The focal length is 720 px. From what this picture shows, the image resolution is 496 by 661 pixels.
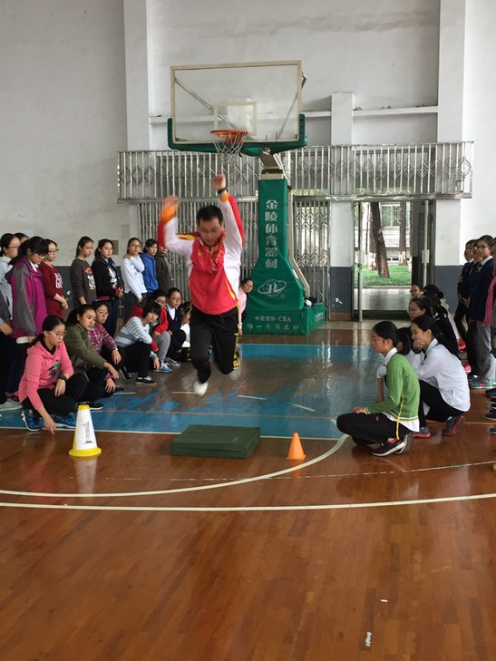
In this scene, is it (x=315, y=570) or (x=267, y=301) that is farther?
(x=267, y=301)

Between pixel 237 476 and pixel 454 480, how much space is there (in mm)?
1427

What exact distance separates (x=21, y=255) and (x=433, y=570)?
15.6ft

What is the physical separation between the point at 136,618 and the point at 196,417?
342 cm

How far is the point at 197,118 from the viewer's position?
425 inches

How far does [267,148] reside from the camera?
10.8 m

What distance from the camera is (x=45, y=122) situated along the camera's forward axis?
14.1m

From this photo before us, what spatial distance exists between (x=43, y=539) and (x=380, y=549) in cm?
177

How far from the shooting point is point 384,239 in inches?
562

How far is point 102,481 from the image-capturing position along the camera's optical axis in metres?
4.73

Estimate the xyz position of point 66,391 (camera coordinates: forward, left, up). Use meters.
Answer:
(6.09, 1.53, -0.51)

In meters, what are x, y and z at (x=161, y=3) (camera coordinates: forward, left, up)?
(13.54, 1.61, 6.13)

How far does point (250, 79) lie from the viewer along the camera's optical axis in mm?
10492

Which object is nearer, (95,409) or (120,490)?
(120,490)

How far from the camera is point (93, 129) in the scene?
1392 cm

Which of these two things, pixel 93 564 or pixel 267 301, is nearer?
pixel 93 564

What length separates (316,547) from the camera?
3.71 m

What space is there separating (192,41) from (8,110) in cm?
387

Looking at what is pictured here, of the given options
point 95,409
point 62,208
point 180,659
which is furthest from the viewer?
point 62,208

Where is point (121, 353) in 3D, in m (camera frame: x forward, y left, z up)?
(7.60, 1.33, -0.24)

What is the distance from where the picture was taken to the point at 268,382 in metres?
7.81

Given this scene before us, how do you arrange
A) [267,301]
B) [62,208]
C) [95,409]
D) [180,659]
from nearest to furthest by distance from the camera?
1. [180,659]
2. [95,409]
3. [267,301]
4. [62,208]

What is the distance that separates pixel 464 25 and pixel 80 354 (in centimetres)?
954
